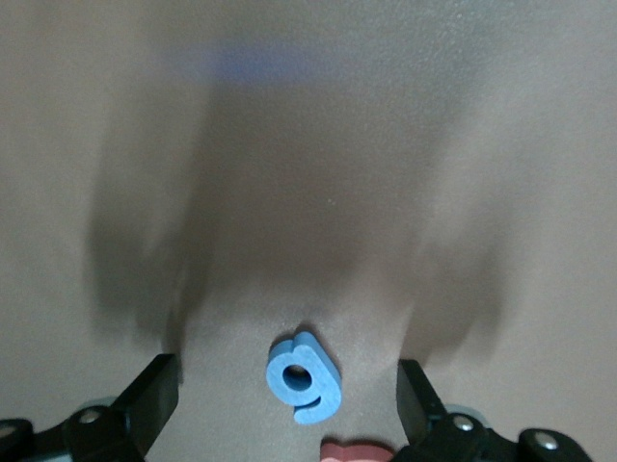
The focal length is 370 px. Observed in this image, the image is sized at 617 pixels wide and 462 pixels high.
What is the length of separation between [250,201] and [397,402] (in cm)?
9.7

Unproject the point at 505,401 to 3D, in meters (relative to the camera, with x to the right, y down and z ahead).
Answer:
(0.076, 0.065, 0.144)

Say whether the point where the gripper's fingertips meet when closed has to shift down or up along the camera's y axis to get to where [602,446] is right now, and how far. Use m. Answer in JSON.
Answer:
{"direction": "down", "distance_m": 0.021}

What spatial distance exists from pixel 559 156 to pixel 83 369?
193mm

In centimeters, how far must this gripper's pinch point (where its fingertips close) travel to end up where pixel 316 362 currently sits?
3.5

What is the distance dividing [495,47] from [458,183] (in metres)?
0.042

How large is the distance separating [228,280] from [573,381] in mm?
136

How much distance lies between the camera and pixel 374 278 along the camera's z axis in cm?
13.4

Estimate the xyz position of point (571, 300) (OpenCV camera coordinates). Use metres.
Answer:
(0.093, 0.023, 0.132)

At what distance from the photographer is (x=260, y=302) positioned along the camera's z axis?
0.139 metres

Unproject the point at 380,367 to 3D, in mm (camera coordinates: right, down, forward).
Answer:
(26, 51, 143)

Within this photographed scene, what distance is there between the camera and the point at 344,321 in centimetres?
13.9

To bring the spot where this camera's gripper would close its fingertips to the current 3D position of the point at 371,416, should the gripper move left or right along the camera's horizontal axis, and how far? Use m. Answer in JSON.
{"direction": "right", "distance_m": 0.034}

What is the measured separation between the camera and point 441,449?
0.093 meters

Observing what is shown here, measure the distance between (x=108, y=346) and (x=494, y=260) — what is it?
14.9cm

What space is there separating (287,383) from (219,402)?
1.32 inches

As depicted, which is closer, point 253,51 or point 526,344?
point 253,51

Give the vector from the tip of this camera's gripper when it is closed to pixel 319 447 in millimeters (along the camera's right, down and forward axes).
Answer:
(14, 26, -10)

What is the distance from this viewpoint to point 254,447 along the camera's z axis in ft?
0.513

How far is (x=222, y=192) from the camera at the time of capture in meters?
0.128

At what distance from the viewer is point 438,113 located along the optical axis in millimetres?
118

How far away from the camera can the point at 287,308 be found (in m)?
0.139

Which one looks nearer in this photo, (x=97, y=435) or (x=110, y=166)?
(x=97, y=435)

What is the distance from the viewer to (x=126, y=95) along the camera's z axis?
12.1cm
